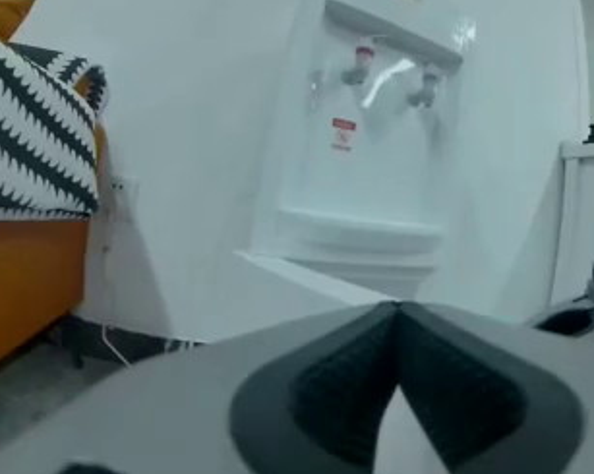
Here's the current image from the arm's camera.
Seen from the camera, of the dispenser @ (362,149) and pixel (229,136) the further one is pixel (229,136).
The 3D distance between pixel (169,337) and the dispenser @ (362,149) comes to 62 cm.
Comparing pixel (322,186) and pixel (550,134), the smaller distance from the camera belongs to pixel (322,186).
Relative to the camera, pixel (252,161) sits at a depth of 65 cm.
Pixel (550,134) and pixel (192,118) are 114 cm apart.
Pixel (169,337) is farther from the camera than pixel (186,95) by 10 cm.
